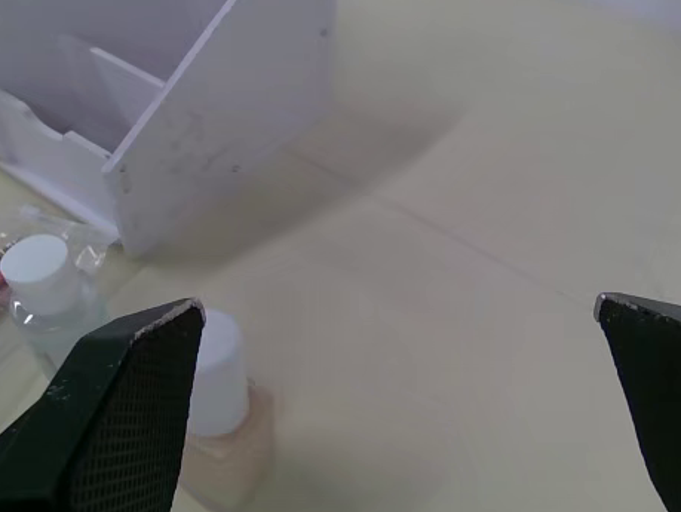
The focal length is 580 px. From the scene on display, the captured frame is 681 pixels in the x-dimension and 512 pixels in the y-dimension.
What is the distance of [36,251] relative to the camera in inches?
7.98

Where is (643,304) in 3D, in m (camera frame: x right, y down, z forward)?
(0.047, 0.008, 0.089)

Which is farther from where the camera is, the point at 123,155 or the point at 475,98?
the point at 475,98

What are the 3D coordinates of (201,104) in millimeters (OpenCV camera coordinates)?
(-75, -81, 315)

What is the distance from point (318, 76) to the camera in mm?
403

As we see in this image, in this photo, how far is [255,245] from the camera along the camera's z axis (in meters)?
0.354

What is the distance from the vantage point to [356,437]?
10.77 inches

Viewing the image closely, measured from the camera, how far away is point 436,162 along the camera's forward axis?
0.424 meters

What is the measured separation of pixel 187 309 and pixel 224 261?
0.825 feet

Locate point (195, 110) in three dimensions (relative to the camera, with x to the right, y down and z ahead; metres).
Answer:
(-0.078, -0.078, 0.314)

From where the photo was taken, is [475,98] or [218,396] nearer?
[218,396]

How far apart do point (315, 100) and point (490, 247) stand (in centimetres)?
16.1

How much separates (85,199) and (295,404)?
16.6 centimetres

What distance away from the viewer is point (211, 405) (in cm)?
18.8

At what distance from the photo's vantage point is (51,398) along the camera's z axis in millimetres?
64

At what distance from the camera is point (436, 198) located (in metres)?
0.398

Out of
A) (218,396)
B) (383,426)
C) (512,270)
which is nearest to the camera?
(218,396)

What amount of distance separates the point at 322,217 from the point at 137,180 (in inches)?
4.72

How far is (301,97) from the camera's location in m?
0.399

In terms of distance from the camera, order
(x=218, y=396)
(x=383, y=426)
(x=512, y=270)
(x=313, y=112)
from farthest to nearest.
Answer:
(x=313, y=112) > (x=512, y=270) > (x=383, y=426) > (x=218, y=396)

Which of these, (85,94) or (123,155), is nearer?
(123,155)

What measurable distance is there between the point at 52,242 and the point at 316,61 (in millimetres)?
241

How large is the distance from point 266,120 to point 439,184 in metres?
0.127
